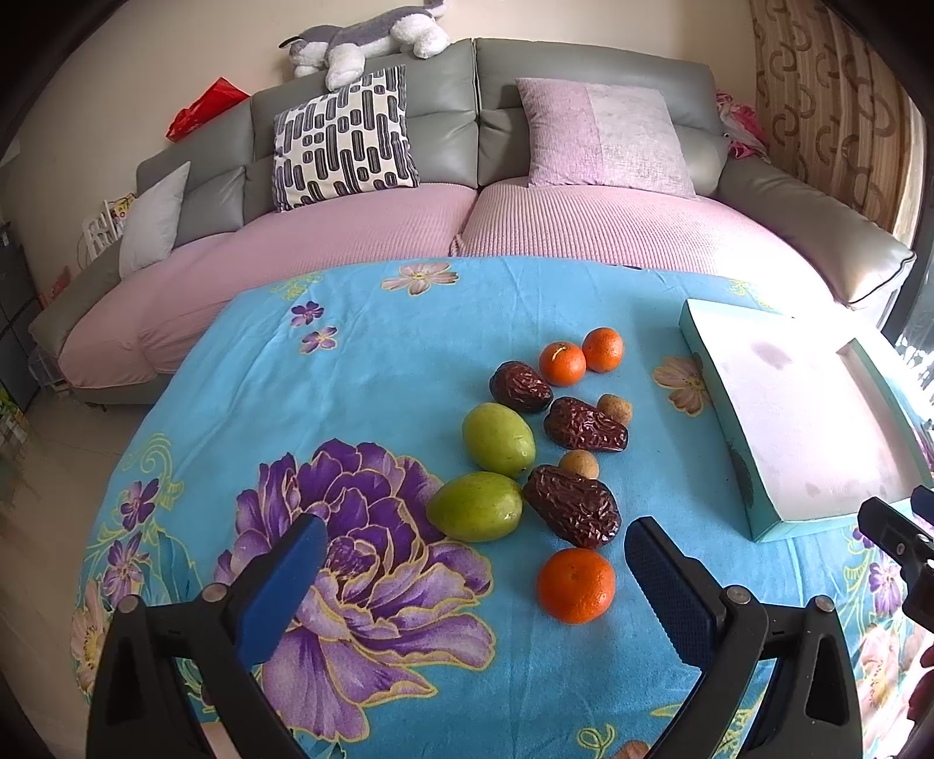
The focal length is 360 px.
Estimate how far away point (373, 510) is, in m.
0.20
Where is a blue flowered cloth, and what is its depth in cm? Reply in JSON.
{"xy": [326, 396], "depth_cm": 27.5}
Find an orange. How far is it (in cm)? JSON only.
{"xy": [575, 581], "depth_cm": 14.8}
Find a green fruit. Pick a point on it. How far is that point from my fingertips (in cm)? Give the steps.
Where the fingertips would meet: pixel (472, 505), depth: about 13.1 cm
Green fruit: pixel (478, 507), depth: about 17.8 cm
Ahead = object depth - fingertip depth = 17.8 - 13.1 = 4.7 cm
Right of the fingertips: about 0.3 cm
Down from the fingertips: about 1.4 cm
Distance = sqrt(ahead^2 + right^2 + down^2) = sqrt(4.7^2 + 0.3^2 + 1.4^2) = 4.9 cm
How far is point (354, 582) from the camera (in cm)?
17.6
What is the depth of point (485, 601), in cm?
16.9
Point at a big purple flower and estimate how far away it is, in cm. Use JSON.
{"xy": [380, 609], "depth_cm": 16.6}
